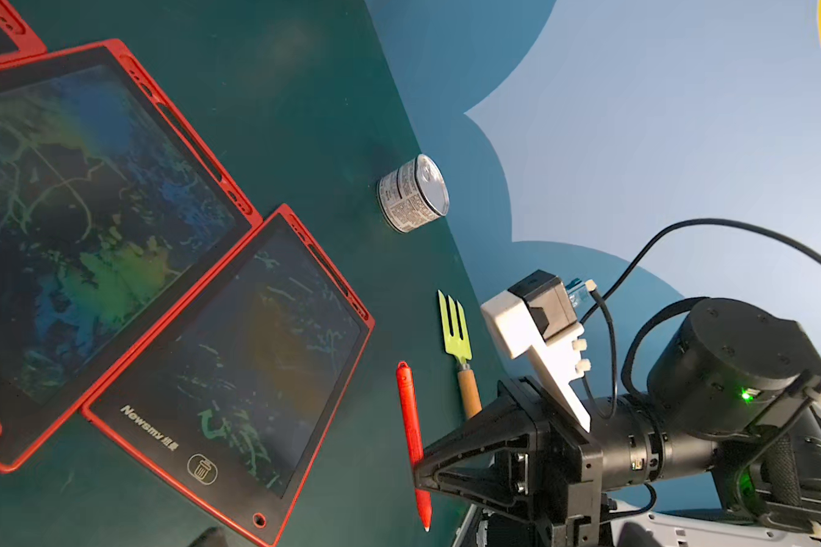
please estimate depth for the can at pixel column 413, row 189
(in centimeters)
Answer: 47.4 centimeters
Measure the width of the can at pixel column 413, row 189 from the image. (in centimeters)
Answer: 8.5 centimeters
